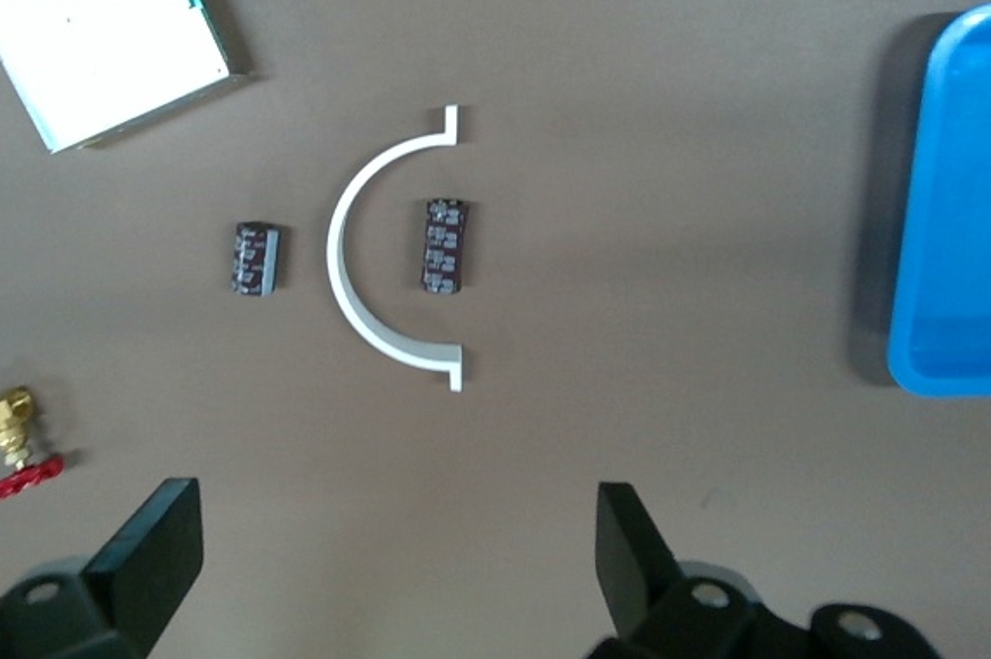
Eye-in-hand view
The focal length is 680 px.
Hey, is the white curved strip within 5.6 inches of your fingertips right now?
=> no
